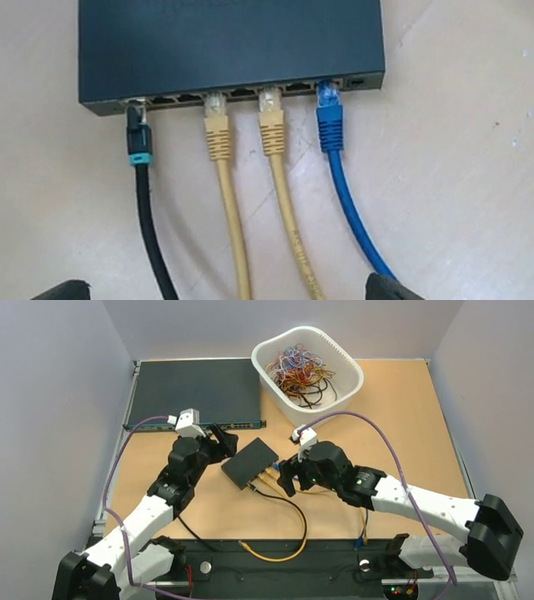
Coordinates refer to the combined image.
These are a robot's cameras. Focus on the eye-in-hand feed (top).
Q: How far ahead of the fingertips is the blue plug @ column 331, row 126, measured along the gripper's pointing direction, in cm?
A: I'd say 12.2 centimetres.
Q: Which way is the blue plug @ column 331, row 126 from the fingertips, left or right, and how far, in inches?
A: 1.9 inches to the right, approximately.
